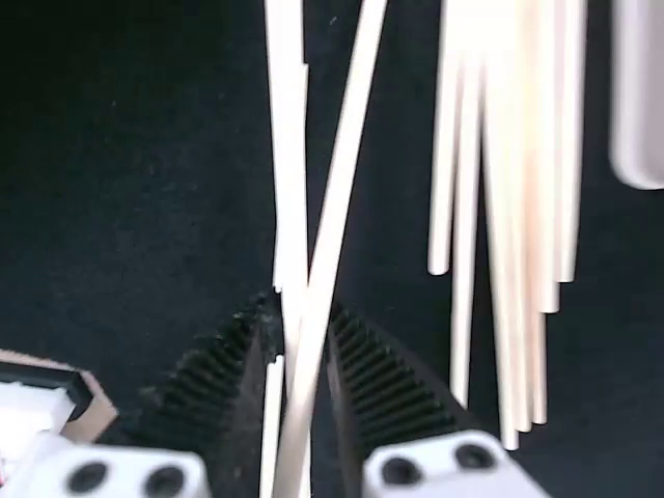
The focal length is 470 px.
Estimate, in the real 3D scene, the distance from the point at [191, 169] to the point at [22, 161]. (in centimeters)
approx 5.2 centimetres
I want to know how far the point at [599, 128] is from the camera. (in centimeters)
16.2 centimetres from the camera.
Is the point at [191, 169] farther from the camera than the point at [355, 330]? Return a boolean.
true
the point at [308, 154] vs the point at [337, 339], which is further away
The point at [308, 154], I'd say.
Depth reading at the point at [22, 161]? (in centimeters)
Approximately 14.8 centimetres.
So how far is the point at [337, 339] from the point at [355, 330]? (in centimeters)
I get 0.5 centimetres.
